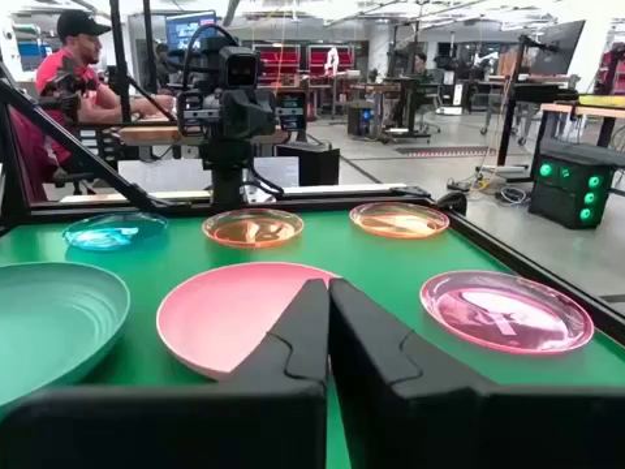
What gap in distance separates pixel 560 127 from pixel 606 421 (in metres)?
4.36

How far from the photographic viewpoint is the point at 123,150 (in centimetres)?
200.5

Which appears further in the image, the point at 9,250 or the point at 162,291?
the point at 9,250

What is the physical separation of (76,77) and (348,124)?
3.92m

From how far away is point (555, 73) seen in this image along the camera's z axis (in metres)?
3.44

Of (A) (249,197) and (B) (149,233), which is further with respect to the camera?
(A) (249,197)

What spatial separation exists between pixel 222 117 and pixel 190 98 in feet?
0.15

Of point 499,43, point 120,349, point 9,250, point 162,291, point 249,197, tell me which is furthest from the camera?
point 499,43

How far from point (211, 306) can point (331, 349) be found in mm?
357

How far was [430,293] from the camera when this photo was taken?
0.48m

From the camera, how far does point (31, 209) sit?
2.259 ft

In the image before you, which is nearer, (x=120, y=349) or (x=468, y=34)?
(x=120, y=349)

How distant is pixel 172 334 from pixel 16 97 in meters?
0.51

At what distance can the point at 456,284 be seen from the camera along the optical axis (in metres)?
0.51

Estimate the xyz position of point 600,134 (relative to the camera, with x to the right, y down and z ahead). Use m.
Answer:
(2.257, -0.781, 3.498)

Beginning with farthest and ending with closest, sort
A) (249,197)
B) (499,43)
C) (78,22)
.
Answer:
(499,43) → (78,22) → (249,197)

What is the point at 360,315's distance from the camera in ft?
0.27

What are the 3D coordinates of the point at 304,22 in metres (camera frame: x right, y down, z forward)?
(-0.106, -2.447, 4.923)

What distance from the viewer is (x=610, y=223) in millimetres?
3290

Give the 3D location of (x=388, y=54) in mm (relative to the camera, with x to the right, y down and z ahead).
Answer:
(901, -2157, 5170)

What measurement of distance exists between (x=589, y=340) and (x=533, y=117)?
4.64m

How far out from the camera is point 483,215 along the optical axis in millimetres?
3425

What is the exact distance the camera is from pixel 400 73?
527.9 centimetres
